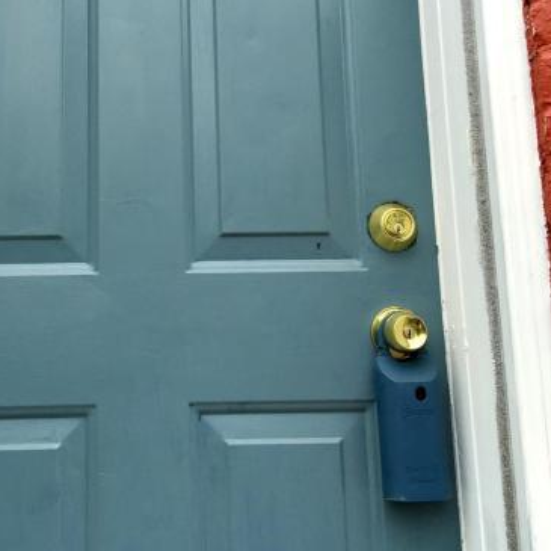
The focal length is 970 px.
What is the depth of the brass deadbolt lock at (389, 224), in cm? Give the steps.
Endpoints: (366, 226), (418, 226)
Physical size ~ 6.8 cm
Size in the image = 418 - 366 = 52 px
Distance = focal length * physical size / size in the image = 970 * 6.8 / 52 = 126.8 cm
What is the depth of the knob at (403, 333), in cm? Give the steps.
Endpoints: (370, 333), (428, 333)
Physical size ~ 7.4 cm
Size in the image = 428 - 370 = 58 px
Distance = focal length * physical size / size in the image = 970 * 7.4 / 58 = 123.8 cm
